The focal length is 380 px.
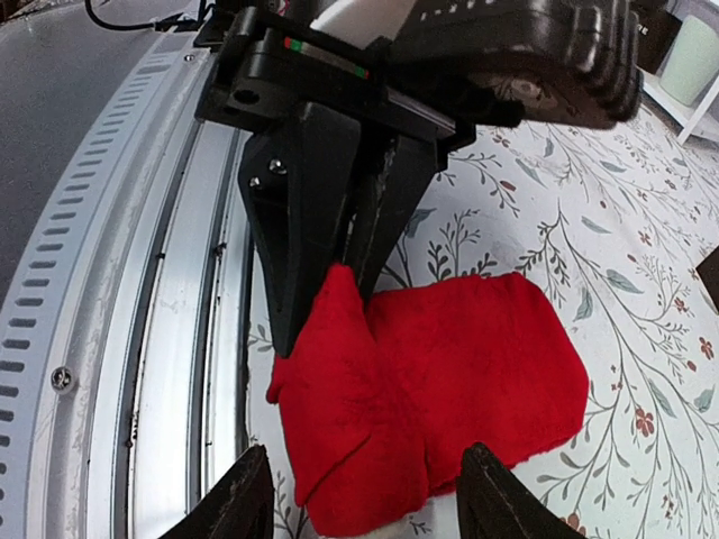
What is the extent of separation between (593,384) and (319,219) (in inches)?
5.87

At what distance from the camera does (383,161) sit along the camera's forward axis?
12.1 cm

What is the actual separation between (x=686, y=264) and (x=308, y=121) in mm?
296

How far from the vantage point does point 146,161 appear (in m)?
0.197

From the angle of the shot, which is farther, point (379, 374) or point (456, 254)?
point (456, 254)

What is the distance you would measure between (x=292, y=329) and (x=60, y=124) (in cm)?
25.8

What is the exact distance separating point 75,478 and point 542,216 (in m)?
0.272

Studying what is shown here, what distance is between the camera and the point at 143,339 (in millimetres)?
139

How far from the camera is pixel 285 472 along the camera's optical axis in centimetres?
11.9

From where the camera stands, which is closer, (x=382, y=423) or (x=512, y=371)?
(x=382, y=423)

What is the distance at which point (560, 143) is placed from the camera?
0.283m

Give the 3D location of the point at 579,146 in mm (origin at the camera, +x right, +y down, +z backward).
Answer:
(191, -106, -289)

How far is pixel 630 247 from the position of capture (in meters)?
0.220

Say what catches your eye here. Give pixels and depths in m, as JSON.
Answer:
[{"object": "rail", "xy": [169, 281], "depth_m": 0.157}]

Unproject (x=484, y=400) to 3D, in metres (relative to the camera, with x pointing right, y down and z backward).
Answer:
(0.047, 0.051, -0.135)

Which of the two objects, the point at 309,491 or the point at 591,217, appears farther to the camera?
the point at 591,217

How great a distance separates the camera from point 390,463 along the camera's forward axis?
3.65 inches

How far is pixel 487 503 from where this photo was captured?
0.236 feet
